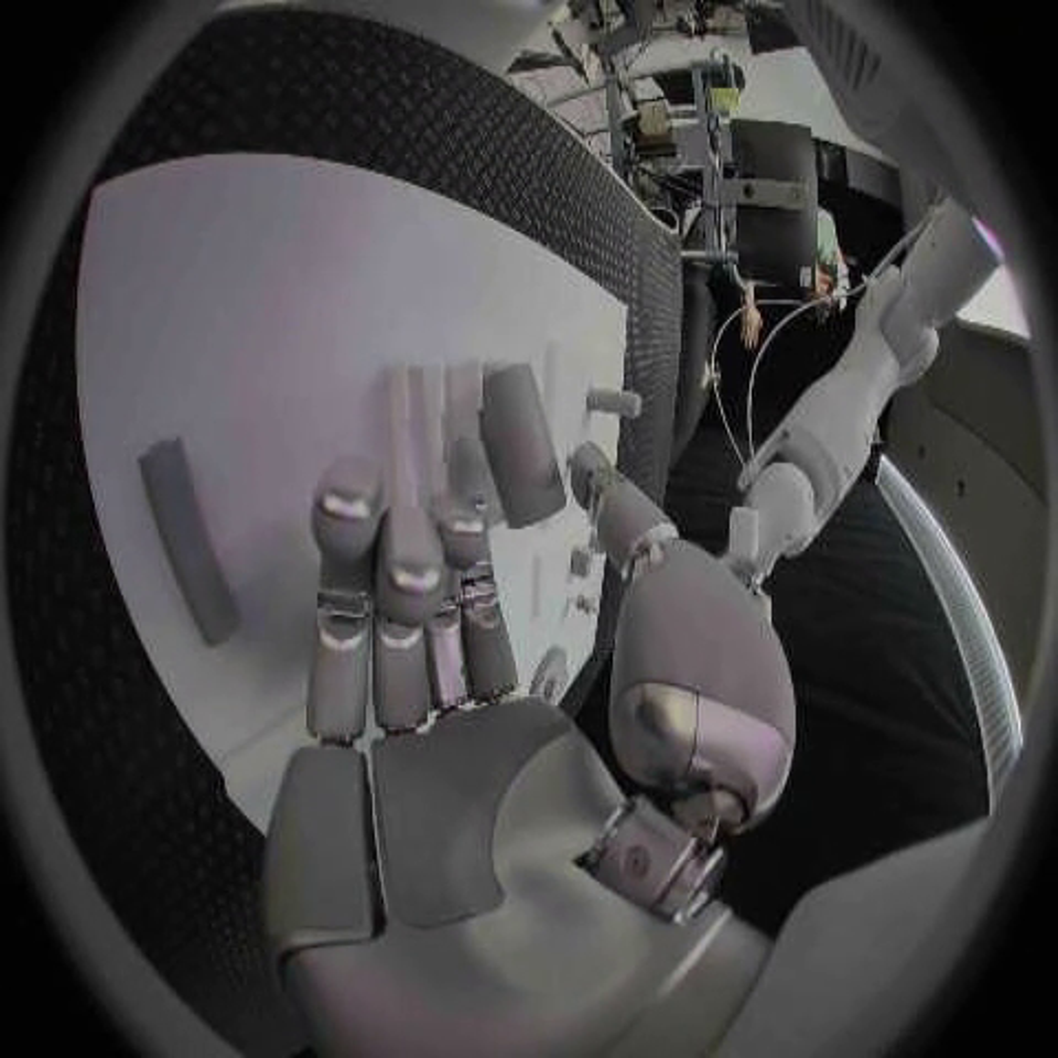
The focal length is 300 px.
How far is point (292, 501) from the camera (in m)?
0.087
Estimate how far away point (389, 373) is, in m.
0.107
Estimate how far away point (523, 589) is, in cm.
22.1
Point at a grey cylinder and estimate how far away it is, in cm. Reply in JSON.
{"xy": [516, 435], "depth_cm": 13.3}
